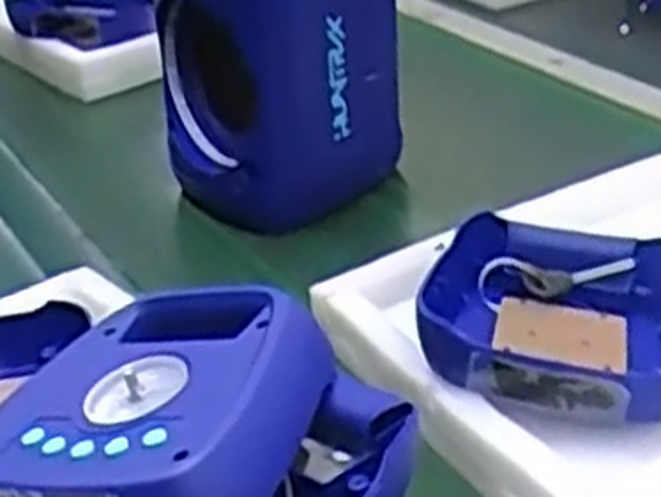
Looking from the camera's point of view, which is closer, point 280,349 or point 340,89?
point 280,349

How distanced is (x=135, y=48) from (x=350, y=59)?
1.401 ft

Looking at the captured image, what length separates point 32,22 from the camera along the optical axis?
4.263 feet

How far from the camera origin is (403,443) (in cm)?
52.9

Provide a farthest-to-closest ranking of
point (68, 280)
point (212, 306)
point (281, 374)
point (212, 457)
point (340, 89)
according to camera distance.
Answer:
point (340, 89), point (68, 280), point (212, 306), point (281, 374), point (212, 457)

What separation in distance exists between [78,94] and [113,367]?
2.346ft

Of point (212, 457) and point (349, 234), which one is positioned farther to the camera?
point (349, 234)

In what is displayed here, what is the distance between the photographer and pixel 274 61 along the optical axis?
2.875 feet

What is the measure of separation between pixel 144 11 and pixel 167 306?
2.264ft

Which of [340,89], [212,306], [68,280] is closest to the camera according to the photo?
[212,306]

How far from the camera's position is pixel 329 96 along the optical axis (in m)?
0.91

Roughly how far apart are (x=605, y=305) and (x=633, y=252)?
47 millimetres

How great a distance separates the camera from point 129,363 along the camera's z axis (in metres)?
0.58

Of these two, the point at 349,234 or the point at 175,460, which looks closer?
the point at 175,460

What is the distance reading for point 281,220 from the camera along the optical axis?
3.182 ft

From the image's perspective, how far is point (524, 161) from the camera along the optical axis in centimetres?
135.3

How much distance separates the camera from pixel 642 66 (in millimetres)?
1484

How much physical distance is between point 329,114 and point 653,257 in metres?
0.29

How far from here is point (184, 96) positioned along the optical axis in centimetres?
100.2

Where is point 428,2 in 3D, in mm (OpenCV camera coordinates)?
(121, -304, 1430)

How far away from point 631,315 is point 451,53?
2.002ft

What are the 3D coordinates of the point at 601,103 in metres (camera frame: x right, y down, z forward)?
(0.314, -0.168, 1.340)

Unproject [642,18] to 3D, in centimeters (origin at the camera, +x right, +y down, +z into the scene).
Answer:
(38.3, -28.2, 141.5)
